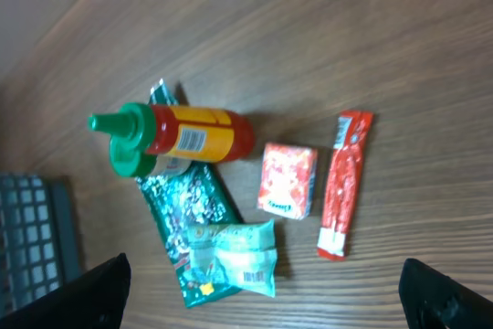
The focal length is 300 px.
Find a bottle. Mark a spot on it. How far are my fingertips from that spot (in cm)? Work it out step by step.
Where the fingertips would meet: at (263, 272), depth: about 9.5 cm
Bottle: at (204, 133), depth: about 28.2 cm
Ahead = object depth - fingertip depth = 28.2 - 9.5 = 18.7 cm
Right of the fingertips: about -5.7 cm
Down from the fingertips: about -6.3 cm
Distance = sqrt(ahead^2 + right^2 + down^2) = sqrt(18.7^2 + (-5.7)^2 + (-6.3)^2) = 20.5 cm
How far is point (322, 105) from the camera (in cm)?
31.4
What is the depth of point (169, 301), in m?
0.45
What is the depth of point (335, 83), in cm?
30.7
